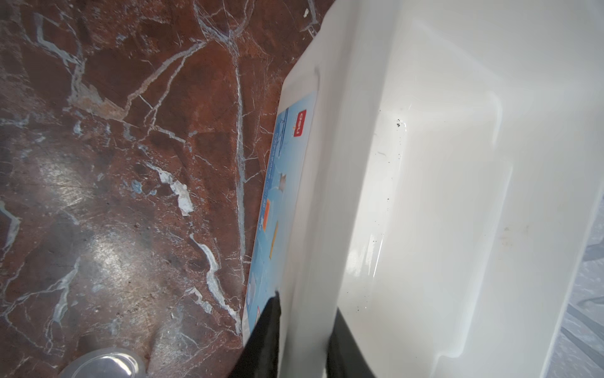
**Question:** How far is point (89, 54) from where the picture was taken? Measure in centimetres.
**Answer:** about 16.3 centimetres

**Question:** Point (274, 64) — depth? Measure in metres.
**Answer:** about 0.217 metres

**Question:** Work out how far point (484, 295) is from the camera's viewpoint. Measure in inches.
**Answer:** about 8.6 inches

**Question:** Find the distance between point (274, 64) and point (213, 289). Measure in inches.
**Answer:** about 9.1 inches

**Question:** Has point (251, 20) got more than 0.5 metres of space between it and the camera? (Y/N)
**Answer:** N

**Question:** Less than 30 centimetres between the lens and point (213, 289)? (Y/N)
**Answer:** Y

